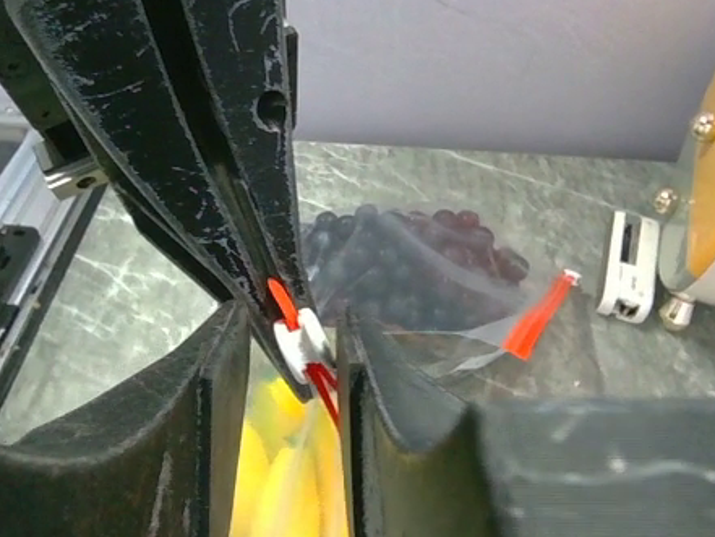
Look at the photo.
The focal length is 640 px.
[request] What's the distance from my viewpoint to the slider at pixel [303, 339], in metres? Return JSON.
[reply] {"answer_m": 0.157}
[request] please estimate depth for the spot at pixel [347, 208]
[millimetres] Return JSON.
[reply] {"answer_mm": 612}
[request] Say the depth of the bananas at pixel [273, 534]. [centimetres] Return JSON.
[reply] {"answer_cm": 24.8}
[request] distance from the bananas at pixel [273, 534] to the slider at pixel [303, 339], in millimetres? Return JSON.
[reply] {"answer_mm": 126}
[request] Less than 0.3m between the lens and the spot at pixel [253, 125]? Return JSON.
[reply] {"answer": true}
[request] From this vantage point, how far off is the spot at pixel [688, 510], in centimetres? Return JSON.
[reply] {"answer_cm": 3.3}
